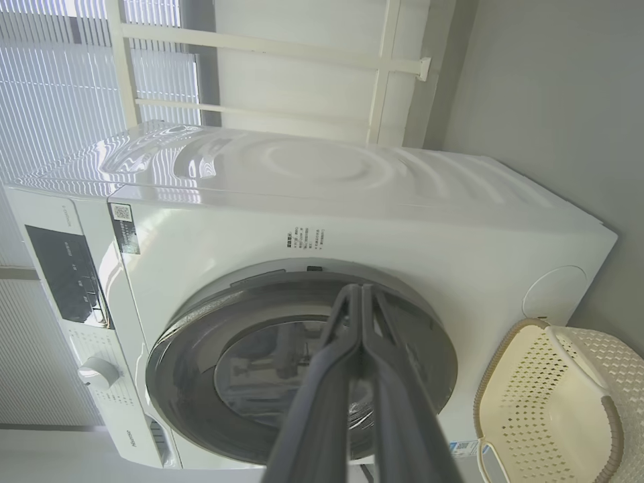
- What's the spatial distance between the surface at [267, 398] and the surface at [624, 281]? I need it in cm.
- About 59.5 cm.
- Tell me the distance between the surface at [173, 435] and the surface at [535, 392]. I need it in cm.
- About 64.5 cm.
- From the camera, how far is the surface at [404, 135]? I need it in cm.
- About 112.1 cm.
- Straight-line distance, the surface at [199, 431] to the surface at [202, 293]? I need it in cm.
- About 27.4 cm.
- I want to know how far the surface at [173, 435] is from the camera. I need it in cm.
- About 58.7 cm.
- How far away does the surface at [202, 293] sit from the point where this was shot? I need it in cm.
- About 42.9 cm.
